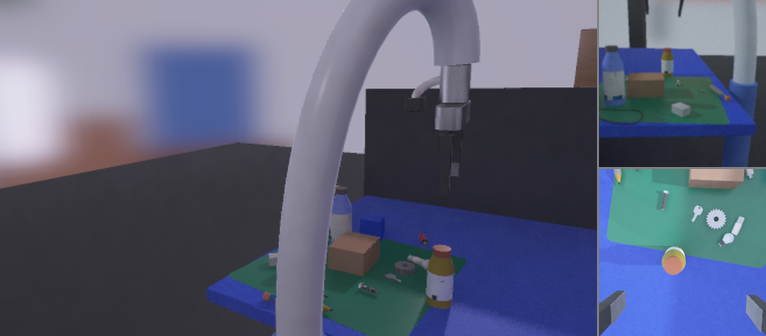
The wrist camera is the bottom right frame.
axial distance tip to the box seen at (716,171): 0.173 m.
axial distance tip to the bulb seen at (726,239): 0.207 m.
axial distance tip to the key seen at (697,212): 0.220 m.
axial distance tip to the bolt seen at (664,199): 0.210 m.
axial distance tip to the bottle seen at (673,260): 0.114 m.
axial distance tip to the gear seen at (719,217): 0.211 m.
